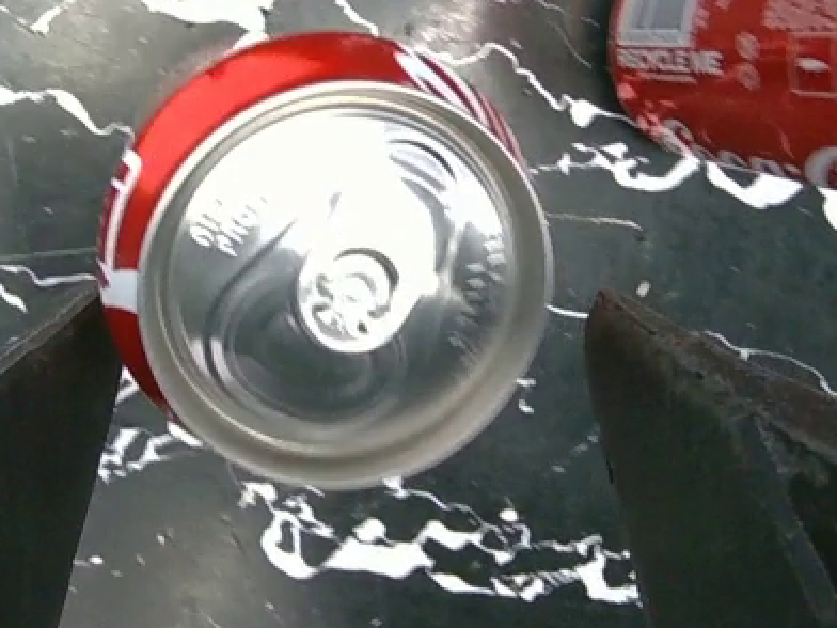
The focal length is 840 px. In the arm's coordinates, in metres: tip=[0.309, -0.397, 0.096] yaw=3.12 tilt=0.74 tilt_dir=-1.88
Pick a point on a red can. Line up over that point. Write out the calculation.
Red can: at (325, 253)
Where the gripper would land: (350, 306)
Error right in the picture: about -0.012 m
Error up in the picture: about 0.019 m
Picture right, in the arm's axes = (cos(yaw), sin(yaw)) = (cos(3.12), sin(3.12)) = (-1.000, 0.022)
Picture up, in the arm's axes = (-sin(yaw), cos(yaw)) = (-0.022, -1.000)
Move = error right * picture right + error up * picture up = -0.012 * (-1.000, 0.022) + 0.019 * (-0.022, -1.000) = (0.012, -0.019) m
Target = tip + move = (0.309, -0.397) + (0.012, -0.019) = (0.321, -0.416) m
Distance to move = sqrt(0.012^2 + (-0.019)^2) = 0.022 m
Lined up to begin with (within 0.02 m)? 0.022 >= 0.02, so no
